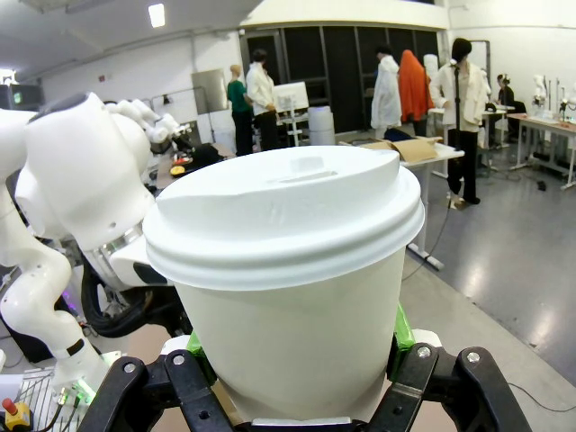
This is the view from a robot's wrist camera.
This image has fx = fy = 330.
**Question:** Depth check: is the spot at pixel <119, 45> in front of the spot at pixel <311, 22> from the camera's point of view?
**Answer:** yes

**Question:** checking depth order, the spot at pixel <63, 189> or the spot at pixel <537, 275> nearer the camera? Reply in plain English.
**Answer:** The spot at pixel <63, 189>, by the look of it.

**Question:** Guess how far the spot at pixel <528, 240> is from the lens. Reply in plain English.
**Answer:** About 2.43 m from the camera.

